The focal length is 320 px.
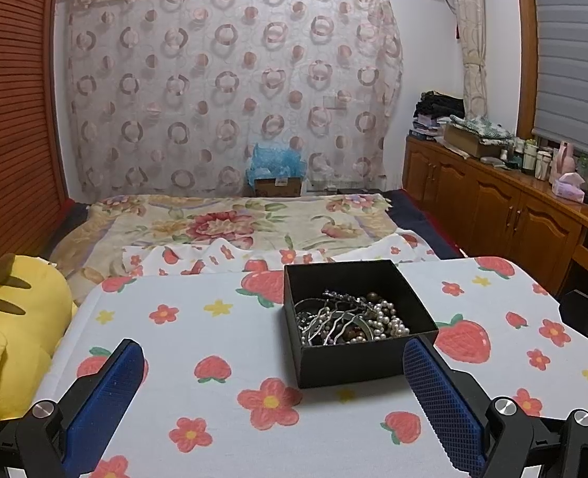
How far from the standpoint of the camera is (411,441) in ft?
0.72

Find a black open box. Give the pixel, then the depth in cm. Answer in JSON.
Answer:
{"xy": [358, 356], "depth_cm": 26.0}

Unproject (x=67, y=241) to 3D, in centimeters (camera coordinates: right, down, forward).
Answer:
(-78.4, 0.1, 92.0)

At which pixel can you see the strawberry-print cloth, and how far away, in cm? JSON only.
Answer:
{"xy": [222, 458], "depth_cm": 20.3}

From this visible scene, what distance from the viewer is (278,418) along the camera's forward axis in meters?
0.24

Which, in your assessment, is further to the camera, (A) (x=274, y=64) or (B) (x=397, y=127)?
(B) (x=397, y=127)

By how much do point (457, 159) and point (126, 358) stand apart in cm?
201.7

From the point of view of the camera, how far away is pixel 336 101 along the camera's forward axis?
80.89 inches

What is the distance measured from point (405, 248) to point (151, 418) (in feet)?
3.12

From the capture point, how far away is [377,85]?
202.0 centimetres

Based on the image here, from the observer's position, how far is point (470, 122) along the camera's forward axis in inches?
63.68

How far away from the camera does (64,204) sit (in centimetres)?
109.0

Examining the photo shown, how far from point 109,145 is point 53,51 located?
83.4 centimetres

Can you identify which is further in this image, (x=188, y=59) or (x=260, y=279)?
(x=188, y=59)

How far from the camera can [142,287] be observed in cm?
39.8

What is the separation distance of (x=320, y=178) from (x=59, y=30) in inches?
86.30

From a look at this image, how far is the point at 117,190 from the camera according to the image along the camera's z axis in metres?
2.02

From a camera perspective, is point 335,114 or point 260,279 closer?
point 260,279

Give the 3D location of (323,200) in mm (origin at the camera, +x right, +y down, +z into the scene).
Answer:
(141, -183, 1510)
